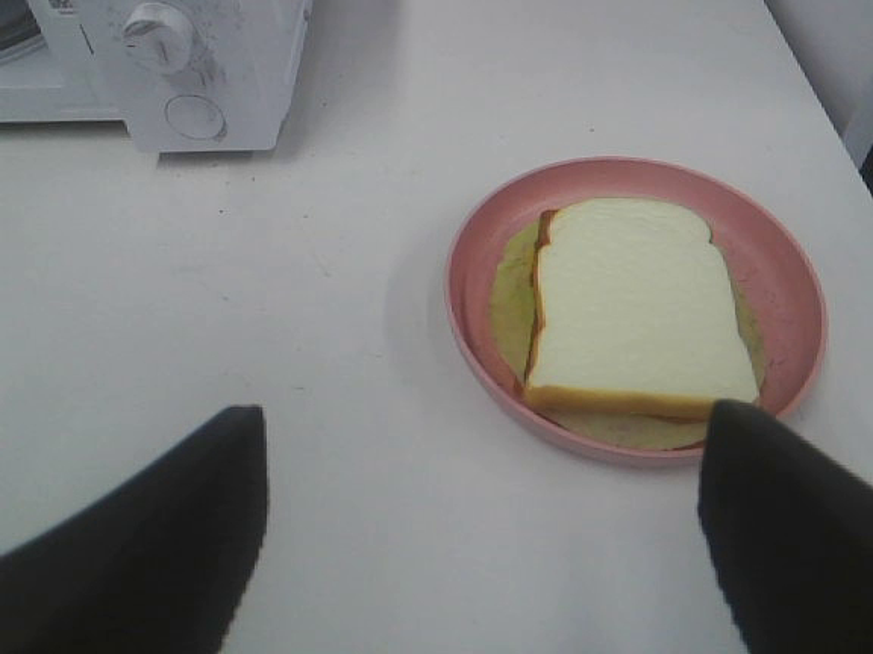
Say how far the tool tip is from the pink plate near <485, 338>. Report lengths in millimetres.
That's about 297 millimeters.
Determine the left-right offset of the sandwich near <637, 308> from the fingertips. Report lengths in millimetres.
83 millimeters right, approximately.
